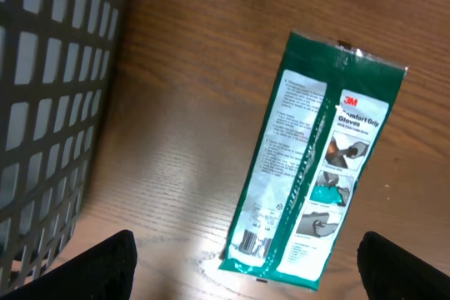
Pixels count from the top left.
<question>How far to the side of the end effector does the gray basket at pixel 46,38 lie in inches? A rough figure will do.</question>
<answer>Left by 4 inches</answer>
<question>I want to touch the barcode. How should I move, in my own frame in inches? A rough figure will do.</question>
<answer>Right by 0 inches, down by 7 inches and forward by 7 inches</answer>
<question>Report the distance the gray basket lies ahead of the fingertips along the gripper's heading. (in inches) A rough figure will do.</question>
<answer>3 inches</answer>
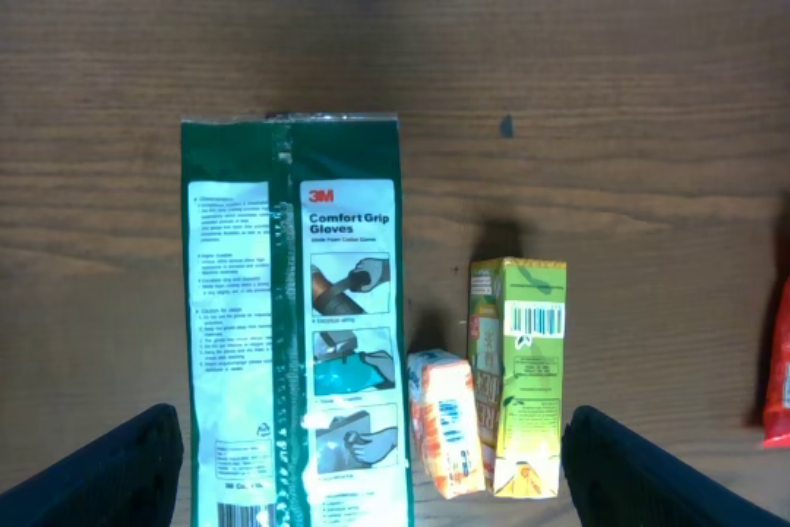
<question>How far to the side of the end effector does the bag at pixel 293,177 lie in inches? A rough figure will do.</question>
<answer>Left by 2 inches</answer>
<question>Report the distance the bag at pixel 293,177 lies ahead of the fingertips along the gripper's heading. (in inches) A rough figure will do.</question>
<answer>9 inches</answer>
